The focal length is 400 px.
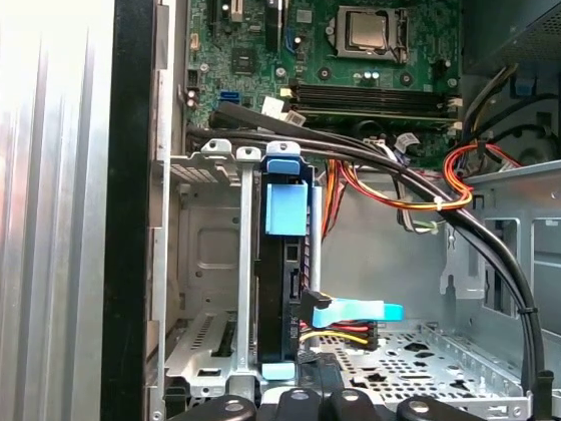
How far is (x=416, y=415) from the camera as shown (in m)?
0.098

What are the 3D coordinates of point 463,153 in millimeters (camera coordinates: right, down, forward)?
(159, -49, 338)

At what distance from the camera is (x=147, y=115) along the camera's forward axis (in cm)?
18.5

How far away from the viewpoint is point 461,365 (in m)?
0.272

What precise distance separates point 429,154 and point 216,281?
221 millimetres

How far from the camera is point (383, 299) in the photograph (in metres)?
0.365

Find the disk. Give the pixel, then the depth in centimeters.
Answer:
[273,307], 20.7 centimeters

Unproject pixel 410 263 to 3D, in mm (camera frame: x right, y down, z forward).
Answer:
(122, 49, 367)

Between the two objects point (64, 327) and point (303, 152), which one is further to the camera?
point (64, 327)

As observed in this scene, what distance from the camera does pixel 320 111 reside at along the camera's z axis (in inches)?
12.46

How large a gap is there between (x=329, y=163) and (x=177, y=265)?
160 millimetres

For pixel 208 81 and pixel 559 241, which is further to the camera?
pixel 208 81

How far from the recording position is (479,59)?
340 millimetres

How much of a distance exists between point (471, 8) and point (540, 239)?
0.747 feet

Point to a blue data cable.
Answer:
[360, 314]

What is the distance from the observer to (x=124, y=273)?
0.597ft

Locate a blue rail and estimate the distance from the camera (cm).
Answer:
(284, 208), 20.4 cm

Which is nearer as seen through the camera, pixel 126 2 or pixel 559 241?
pixel 126 2

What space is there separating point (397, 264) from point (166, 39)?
27.3 centimetres

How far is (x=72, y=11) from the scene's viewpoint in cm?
35.9
